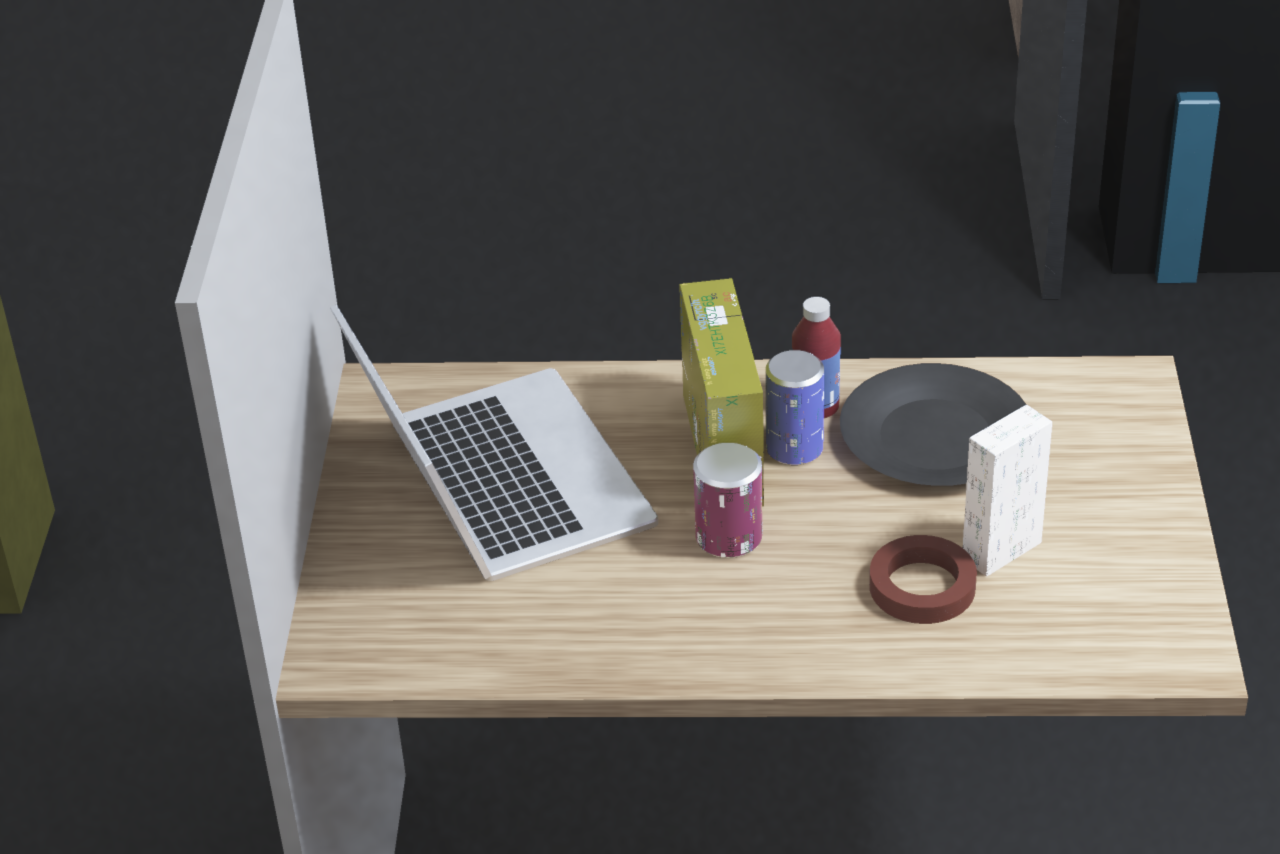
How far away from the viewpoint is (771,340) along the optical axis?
4206 millimetres

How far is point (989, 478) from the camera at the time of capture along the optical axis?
8.394 feet

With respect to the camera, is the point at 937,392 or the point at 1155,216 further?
the point at 1155,216

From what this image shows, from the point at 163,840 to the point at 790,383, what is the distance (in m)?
1.232

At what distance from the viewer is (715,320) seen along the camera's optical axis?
274.0 cm

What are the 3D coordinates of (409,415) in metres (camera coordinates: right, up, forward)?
(-0.271, 0.014, 2.874)

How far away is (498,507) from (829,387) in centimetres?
41.3

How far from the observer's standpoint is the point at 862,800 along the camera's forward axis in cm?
339.5

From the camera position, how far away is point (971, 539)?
8.643ft

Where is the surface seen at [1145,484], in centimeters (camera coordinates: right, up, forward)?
(56.9, -6.5, 274.9)

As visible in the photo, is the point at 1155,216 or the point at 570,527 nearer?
the point at 570,527

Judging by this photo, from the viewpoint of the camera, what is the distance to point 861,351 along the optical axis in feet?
13.692

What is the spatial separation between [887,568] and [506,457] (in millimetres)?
473

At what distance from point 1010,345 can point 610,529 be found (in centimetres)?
162.8

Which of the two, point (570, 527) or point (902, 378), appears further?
point (902, 378)

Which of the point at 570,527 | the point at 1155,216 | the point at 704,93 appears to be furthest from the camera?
the point at 704,93

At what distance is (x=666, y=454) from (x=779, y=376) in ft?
0.587

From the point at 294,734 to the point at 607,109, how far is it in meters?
2.376

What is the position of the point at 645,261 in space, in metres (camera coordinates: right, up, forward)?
(0.010, 0.298, 4.399)

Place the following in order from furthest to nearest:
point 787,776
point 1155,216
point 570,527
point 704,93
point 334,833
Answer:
point 704,93 > point 1155,216 > point 787,776 > point 334,833 > point 570,527

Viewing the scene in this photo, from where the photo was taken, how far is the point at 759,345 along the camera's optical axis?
165.23 inches

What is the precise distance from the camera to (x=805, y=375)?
107.41 inches

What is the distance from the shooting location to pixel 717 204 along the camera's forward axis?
4529 mm
